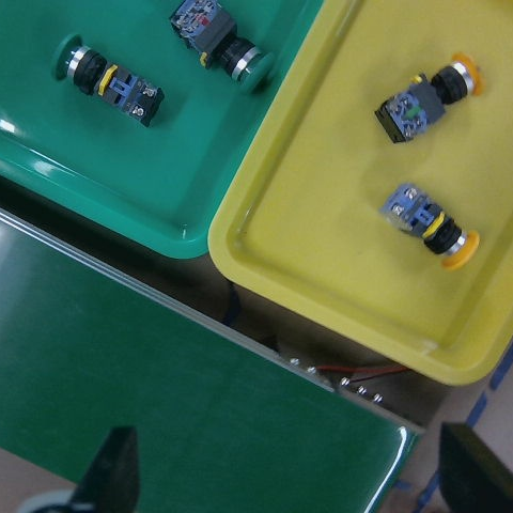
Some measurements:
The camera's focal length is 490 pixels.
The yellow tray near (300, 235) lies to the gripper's right.
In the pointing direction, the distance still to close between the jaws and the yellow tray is 0.258m.
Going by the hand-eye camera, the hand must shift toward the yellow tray up.
